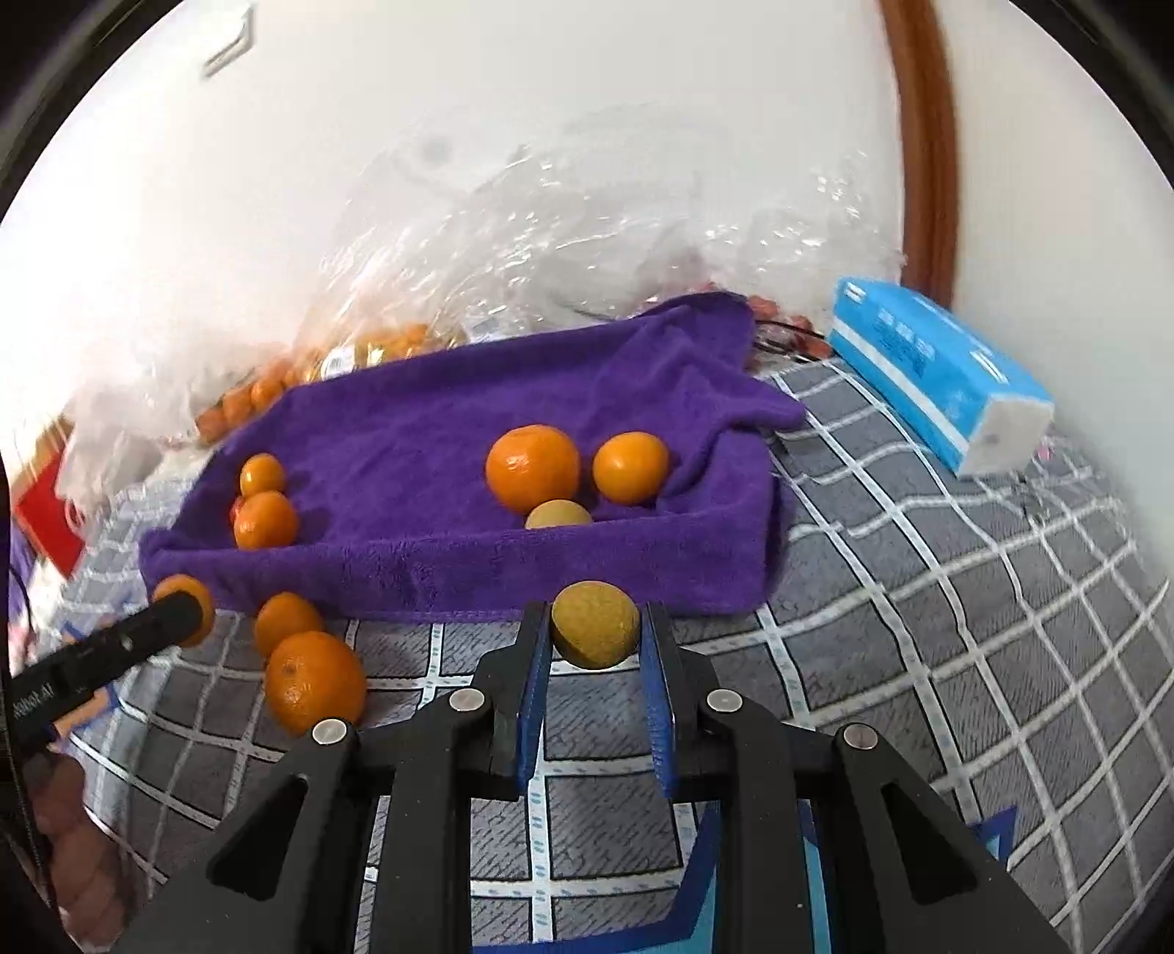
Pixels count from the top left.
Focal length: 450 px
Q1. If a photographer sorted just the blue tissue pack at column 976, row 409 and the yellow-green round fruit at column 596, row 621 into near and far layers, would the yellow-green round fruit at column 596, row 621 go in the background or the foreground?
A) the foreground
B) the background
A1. A

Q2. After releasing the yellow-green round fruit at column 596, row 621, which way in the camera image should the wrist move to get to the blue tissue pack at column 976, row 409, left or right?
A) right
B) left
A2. A

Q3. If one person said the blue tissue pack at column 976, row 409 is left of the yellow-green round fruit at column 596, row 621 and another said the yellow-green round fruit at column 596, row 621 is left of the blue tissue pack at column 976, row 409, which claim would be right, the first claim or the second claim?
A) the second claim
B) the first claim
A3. A

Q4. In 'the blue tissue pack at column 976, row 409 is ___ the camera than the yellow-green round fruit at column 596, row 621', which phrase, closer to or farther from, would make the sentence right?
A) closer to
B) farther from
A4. B

